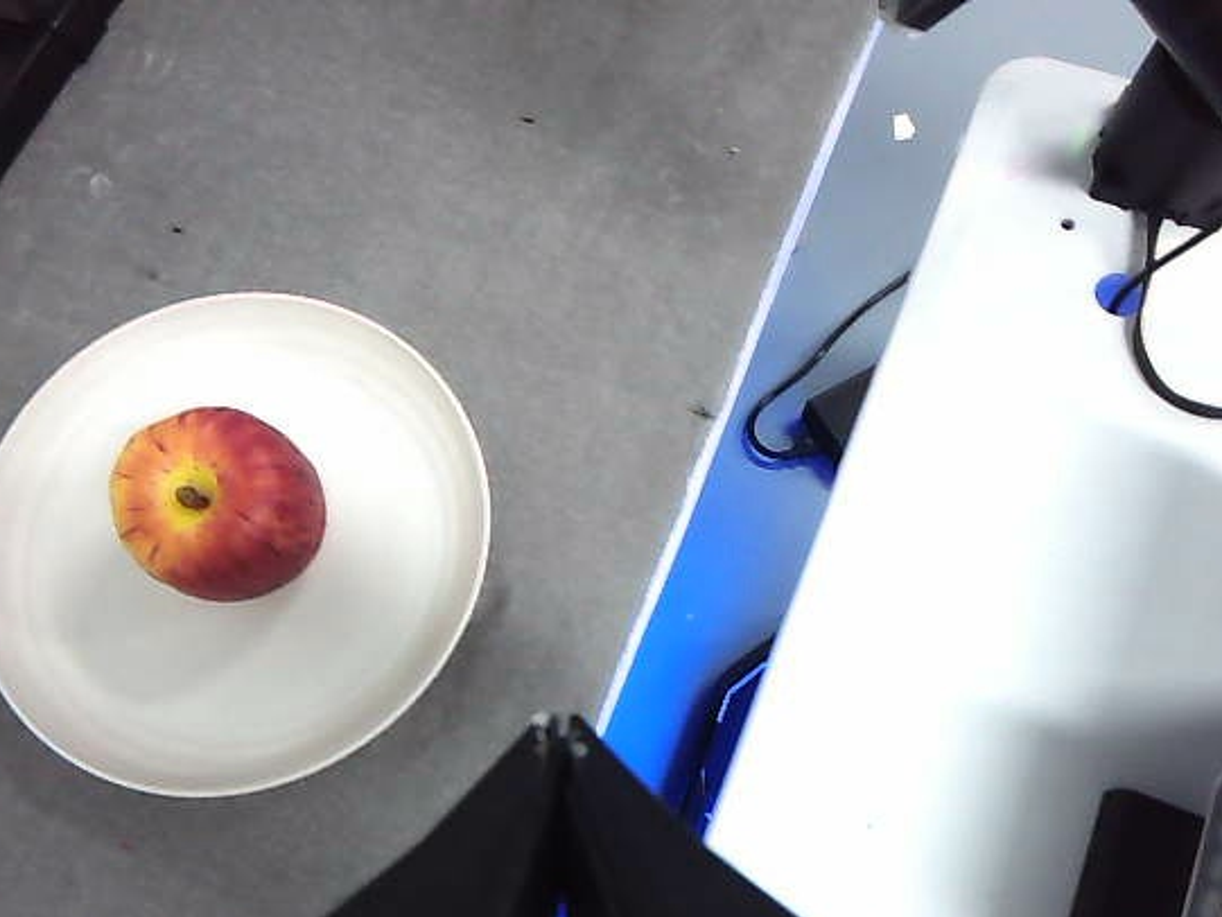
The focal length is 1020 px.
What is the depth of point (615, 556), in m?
0.40
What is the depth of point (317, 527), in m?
0.39
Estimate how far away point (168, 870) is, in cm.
38.0
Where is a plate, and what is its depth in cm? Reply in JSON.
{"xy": [172, 694], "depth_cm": 38.9}
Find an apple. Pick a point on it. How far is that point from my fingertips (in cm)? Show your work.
Where the fingertips would meet: pixel (567, 789), depth ≈ 12.3 cm
Apple: pixel (217, 502), depth ≈ 34.9 cm
Forward = object depth − fingertip depth = 34.9 − 12.3 = 22.6 cm
Right of the fingertips ≈ -11.7 cm
Down from the fingertips ≈ -4.4 cm
Straight-line distance = √(forward² + right² + down²) = √(22.6² + (-11.7)² + (-4.4)²) = 25.8 cm
